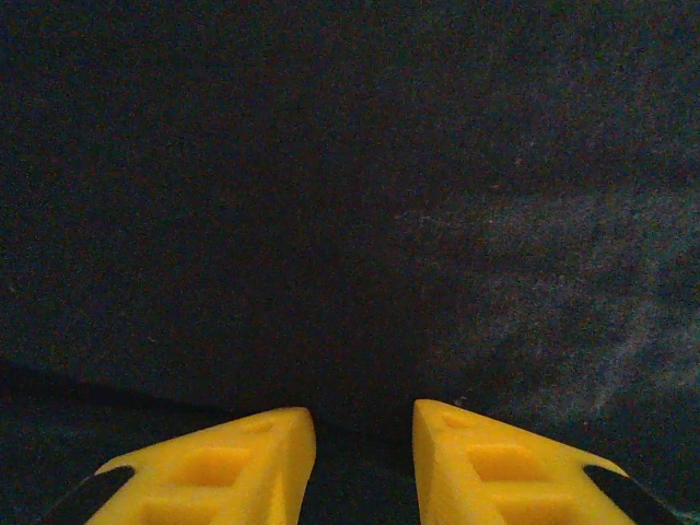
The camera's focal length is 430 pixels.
What's the distance from my viewpoint to pixel (316, 223)? A rough figure will do.

8 cm

Looking at this photo, what's the depth of pixel (326, 423)? A rough figure will do.

9 cm

How distant is pixel (326, 423) from pixel (58, 308)? A rough figure will do.

6 cm

Can you estimate how far pixel (370, 342) is from pixel (123, 444)? A rough figure will do.

6 cm

